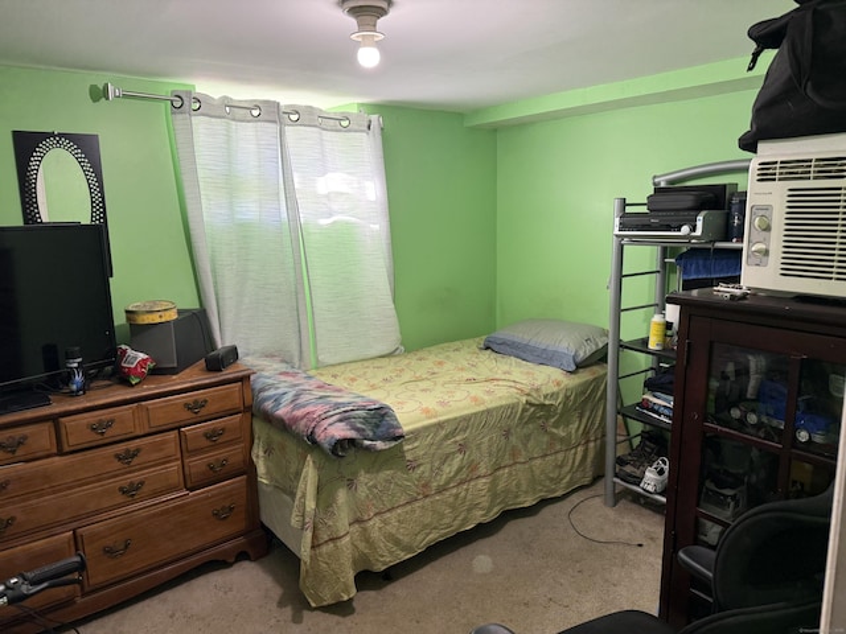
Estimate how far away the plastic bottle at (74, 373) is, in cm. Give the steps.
Edges: (72, 346), (77, 395)
True size across the view: about 18.7 cm
Size in the image = sqrt((77 - 72)^2 + (395 - 346)^2) = 49 px
Focal length: about 560 px
Distance = focal length * true size / size in the image = 560 * 18.7 / 49 = 213.7 cm
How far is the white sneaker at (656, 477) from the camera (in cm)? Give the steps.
Edges: (663, 456), (650, 493)
True size across the view: about 19.5 cm
Size in the image = sqrt((663 - 650)^2 + (493 - 456)^2) = 39 px
Distance = focal length * true size / size in the image = 560 * 19.5 / 39 = 280.0 cm
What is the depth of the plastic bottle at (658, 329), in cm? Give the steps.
Edges: (659, 313), (655, 350)
True size across the view: about 18.5 cm
Size in the image = sqrt((659 - 655)^2 + (350 - 313)^2) = 37 px
Distance = focal length * true size / size in the image = 560 * 18.5 / 37 = 280.0 cm
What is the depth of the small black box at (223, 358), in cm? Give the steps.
Edges: (205, 366), (238, 351)
True size across the view: about 16.0 cm
Size in the image = sqrt((238 - 205)^2 + (366 - 351)^2) = 36 px
Distance = focal length * true size / size in the image = 560 * 16.0 / 36 = 248.9 cm
